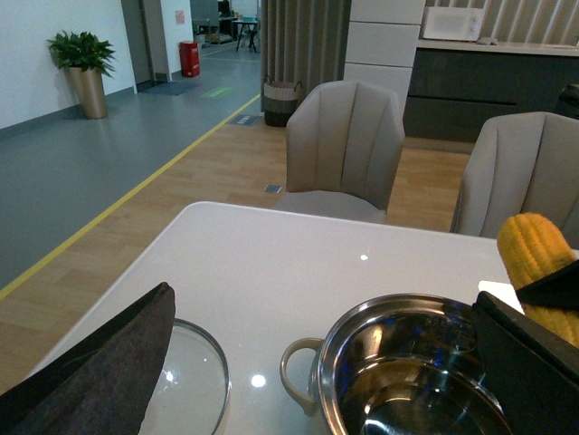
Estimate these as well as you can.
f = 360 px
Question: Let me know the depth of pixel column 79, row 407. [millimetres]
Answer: 62

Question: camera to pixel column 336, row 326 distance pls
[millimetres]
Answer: 374

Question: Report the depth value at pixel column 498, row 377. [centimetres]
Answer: 8.8

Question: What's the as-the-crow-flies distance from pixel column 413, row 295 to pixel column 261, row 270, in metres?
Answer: 0.332

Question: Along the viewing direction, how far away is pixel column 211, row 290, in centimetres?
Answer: 62.8

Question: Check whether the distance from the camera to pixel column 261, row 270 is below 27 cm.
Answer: no

